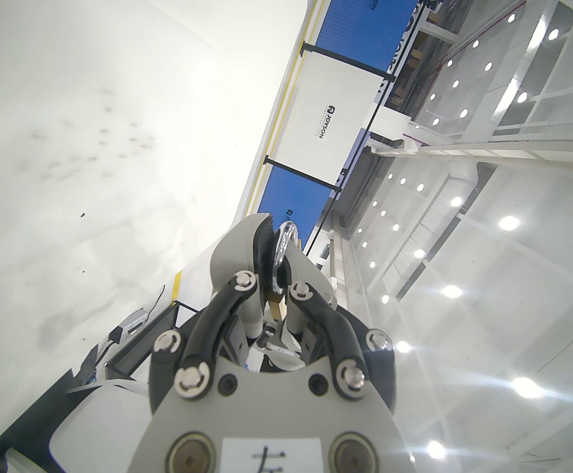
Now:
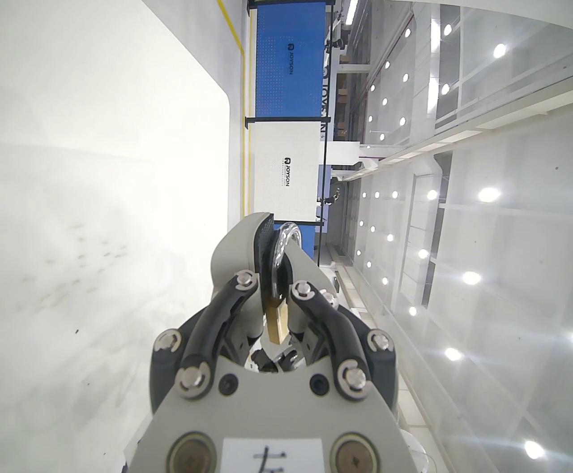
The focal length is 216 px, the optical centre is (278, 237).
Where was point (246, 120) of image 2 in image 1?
[303, 45]
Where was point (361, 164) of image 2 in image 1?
[401, 142]
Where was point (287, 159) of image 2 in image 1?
[331, 108]
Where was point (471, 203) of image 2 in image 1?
[488, 224]
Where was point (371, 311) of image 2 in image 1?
[348, 285]
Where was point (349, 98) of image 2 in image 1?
[420, 64]
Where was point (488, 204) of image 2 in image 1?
[504, 231]
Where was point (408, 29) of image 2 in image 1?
[513, 15]
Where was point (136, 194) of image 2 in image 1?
[180, 78]
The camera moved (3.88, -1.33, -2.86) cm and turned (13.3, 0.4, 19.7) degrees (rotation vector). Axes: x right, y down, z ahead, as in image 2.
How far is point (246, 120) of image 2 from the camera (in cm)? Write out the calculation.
Same point in image 1: (303, 45)
Lens distortion: too large to triangulate
Depth by eye ~ 290.4 cm
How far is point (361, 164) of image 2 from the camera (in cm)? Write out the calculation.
Same point in image 1: (401, 142)
Lens distortion: small
Without the rotation = (401, 142) rotated by (-13.3, -0.4, -19.7) degrees = (361, 165)
Parallax in y = 165 - 164 = 1 px, too small to triangulate
Depth by eye ~ 701.0 cm
